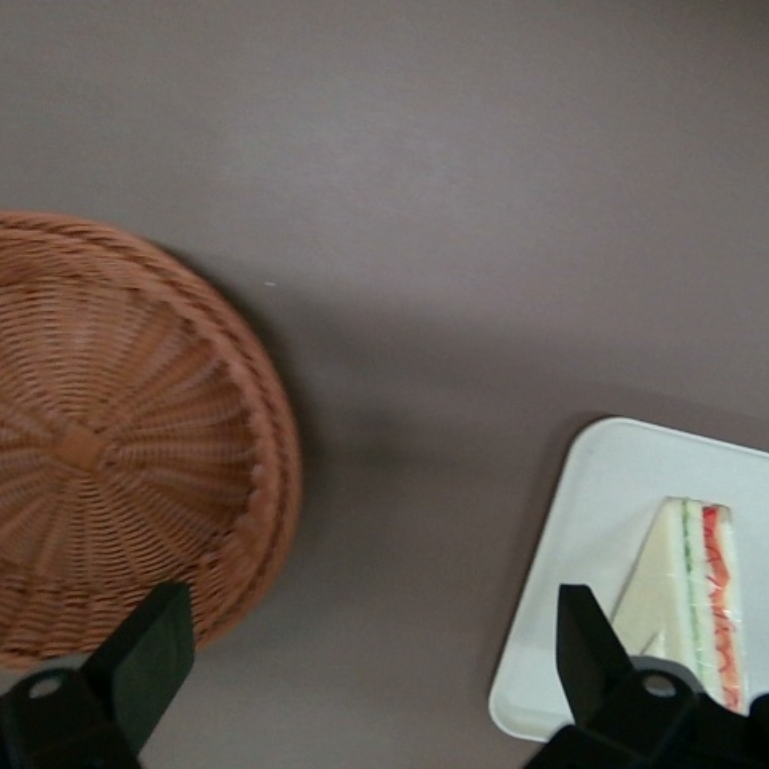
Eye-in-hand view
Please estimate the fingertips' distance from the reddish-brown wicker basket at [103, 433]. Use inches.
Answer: 12.3 in.
